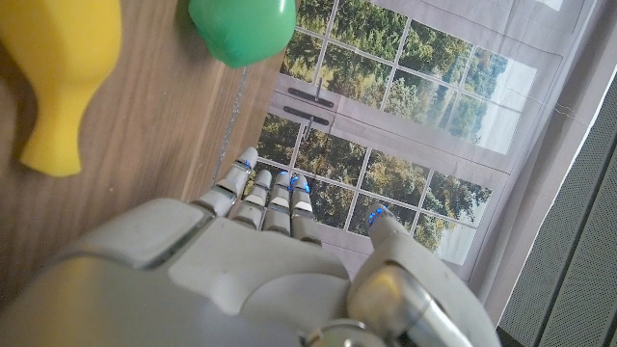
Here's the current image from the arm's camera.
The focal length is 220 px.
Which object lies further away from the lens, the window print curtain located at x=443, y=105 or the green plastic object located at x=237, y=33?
the window print curtain
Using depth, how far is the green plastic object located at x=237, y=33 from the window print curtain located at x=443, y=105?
about 62.8 centimetres
